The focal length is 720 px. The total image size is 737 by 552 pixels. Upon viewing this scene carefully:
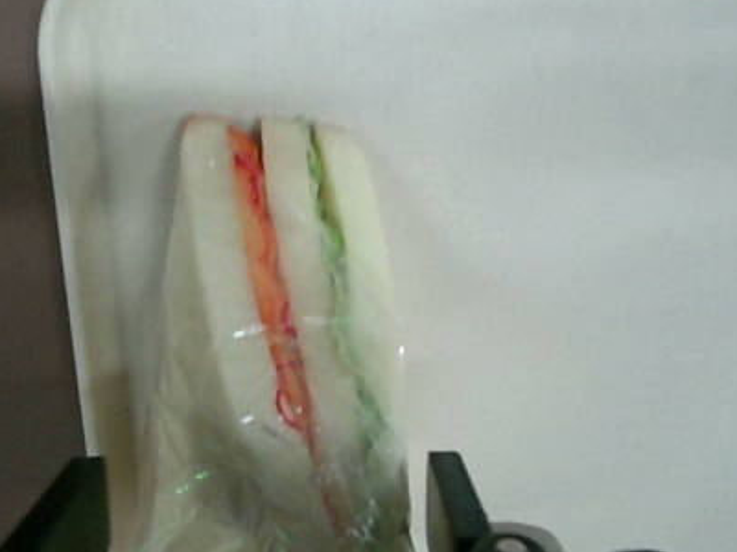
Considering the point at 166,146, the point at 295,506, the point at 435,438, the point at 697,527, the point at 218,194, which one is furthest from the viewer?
the point at 697,527

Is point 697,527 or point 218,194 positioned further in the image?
point 697,527

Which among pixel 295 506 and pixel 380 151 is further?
pixel 380 151

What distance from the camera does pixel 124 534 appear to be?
23.0cm

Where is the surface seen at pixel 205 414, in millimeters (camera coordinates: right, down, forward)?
(-37, 31, 163)

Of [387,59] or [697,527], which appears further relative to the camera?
[697,527]

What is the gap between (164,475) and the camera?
0.17m

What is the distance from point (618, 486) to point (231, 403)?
6.56 inches

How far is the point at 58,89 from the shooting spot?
0.19 meters

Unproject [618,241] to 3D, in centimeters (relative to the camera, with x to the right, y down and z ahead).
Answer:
(8.1, -1.1, 23.2)

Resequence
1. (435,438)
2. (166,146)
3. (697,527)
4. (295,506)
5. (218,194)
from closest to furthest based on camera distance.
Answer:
(295,506) → (218,194) → (166,146) → (435,438) → (697,527)

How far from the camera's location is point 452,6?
7.88 inches

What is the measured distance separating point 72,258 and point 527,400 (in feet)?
0.49

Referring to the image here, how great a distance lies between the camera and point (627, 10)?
0.21 metres

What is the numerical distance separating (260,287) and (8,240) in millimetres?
85

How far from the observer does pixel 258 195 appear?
0.18m

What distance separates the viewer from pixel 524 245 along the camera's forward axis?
22.6 centimetres

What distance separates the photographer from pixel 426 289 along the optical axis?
0.735 ft

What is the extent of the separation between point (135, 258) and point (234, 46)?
6.6cm

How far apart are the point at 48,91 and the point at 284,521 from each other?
0.410 ft

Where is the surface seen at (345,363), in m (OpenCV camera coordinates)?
(-0.005, 0.020, 0.164)

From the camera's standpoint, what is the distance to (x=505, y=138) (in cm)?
21.5

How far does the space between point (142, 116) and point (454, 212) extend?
9.5 centimetres
